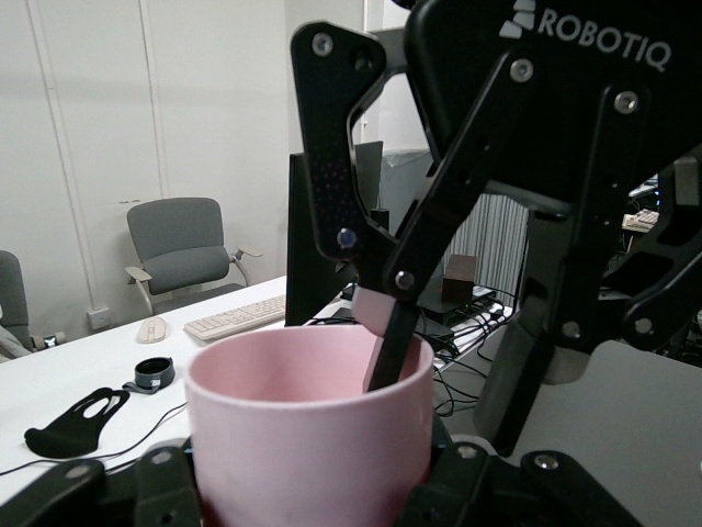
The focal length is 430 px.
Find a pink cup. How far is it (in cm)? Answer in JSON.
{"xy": [301, 449], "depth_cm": 8.7}
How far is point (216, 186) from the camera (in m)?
2.351
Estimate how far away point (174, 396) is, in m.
0.826
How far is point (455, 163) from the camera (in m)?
0.110
